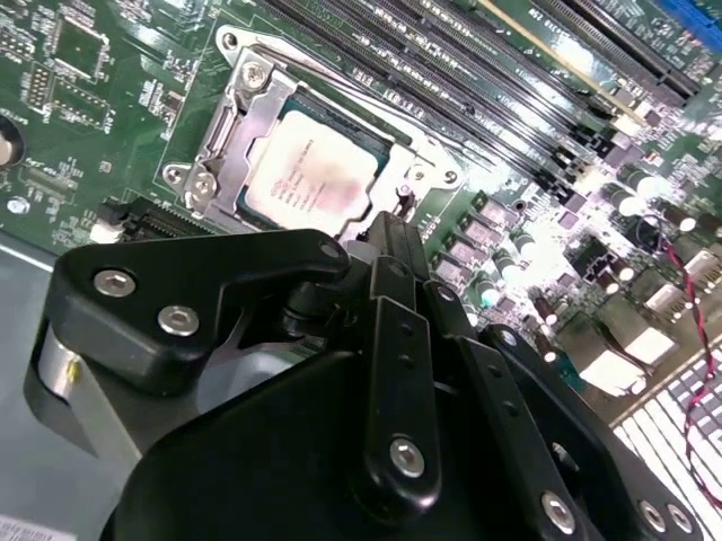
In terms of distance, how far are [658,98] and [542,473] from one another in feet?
0.495

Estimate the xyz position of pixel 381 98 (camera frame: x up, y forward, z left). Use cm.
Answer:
(6.2, 16.3, -0.8)

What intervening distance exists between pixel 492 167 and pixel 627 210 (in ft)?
0.187

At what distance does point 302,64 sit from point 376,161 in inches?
1.69

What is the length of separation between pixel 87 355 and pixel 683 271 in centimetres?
19.4

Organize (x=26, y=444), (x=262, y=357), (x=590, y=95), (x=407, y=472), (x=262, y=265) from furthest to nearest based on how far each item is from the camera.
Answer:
1. (x=262, y=357)
2. (x=590, y=95)
3. (x=26, y=444)
4. (x=262, y=265)
5. (x=407, y=472)

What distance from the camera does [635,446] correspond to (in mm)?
183

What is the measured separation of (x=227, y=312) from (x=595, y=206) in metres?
0.158

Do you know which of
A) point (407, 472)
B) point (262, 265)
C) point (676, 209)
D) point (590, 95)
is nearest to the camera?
point (407, 472)

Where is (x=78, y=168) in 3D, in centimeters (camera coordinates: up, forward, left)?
(4.0, 17.9, 11.4)

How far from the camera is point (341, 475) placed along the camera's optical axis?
66 mm

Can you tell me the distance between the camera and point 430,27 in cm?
15.1

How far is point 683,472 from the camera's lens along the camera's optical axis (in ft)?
0.535

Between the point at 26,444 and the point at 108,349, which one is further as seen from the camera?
the point at 26,444

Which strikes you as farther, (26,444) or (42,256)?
(42,256)

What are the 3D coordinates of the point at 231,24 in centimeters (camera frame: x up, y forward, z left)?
(8.4, 15.3, 4.4)

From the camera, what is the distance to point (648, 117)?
16.6 cm

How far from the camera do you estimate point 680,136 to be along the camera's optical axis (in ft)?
0.559

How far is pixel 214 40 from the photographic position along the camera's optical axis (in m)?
0.156

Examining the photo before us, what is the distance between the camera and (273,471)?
62 millimetres

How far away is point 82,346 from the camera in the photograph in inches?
2.82

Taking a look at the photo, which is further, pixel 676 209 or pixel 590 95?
pixel 676 209

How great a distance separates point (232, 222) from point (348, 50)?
0.081 m
